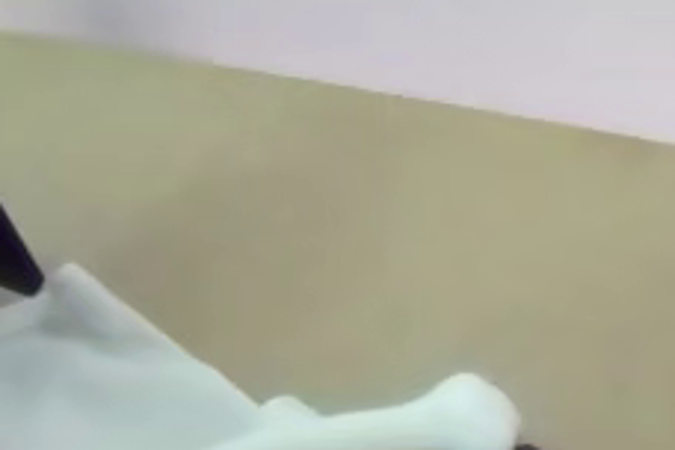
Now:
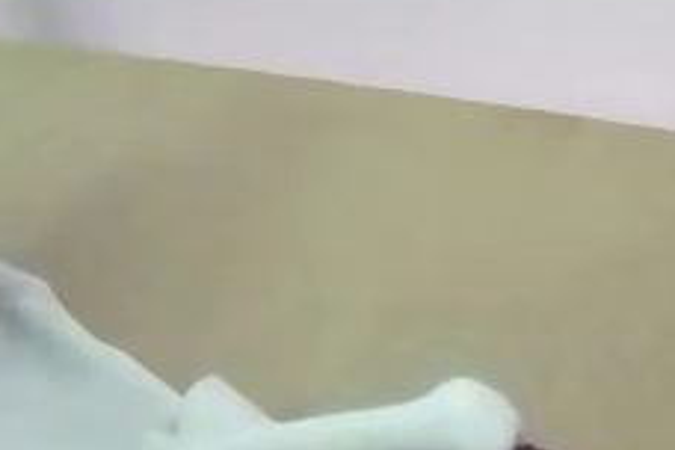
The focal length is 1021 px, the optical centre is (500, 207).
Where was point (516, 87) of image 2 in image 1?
[586, 108]
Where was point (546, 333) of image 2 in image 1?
[618, 353]
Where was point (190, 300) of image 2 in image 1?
[265, 310]
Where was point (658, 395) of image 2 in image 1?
out of view
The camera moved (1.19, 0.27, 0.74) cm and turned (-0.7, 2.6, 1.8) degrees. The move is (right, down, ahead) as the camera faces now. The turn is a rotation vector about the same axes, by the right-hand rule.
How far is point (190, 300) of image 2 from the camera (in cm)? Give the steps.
Match in image 1: (265, 310)
Lens distortion: too large to triangulate
Estimated depth ≈ 42.4 cm
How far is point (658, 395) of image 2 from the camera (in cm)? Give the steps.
Match in image 1: out of view, so can't triangulate
Estimated depth ≈ 35.2 cm
